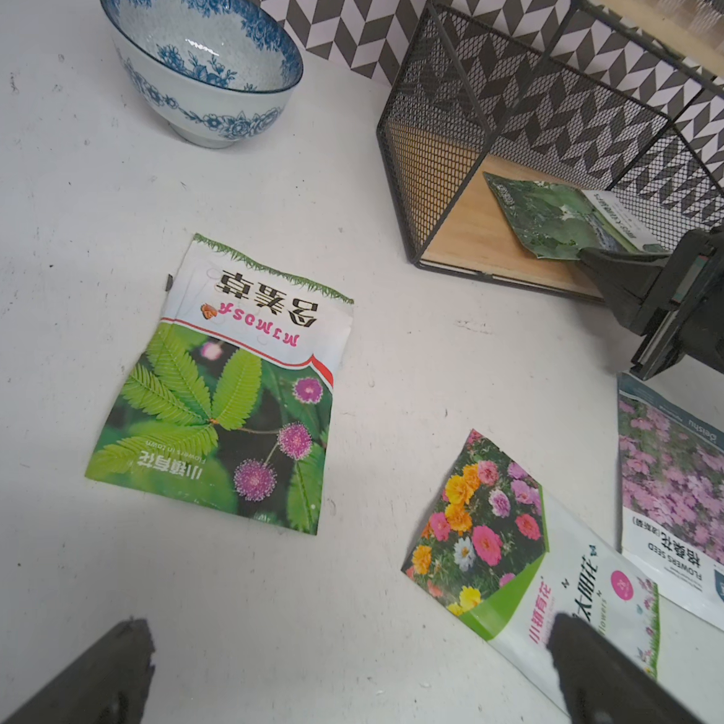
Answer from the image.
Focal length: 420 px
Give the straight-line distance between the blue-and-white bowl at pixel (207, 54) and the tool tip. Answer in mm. 350 mm
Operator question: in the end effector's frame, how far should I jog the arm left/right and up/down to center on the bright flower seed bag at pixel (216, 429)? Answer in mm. 51 mm to the left, 25 mm down
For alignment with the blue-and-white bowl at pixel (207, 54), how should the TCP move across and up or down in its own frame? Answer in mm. 81 mm to the left, 151 mm up
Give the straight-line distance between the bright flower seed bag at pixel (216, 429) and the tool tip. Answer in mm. 125 mm
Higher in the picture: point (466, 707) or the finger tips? the finger tips
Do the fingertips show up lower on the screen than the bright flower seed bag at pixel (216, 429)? yes
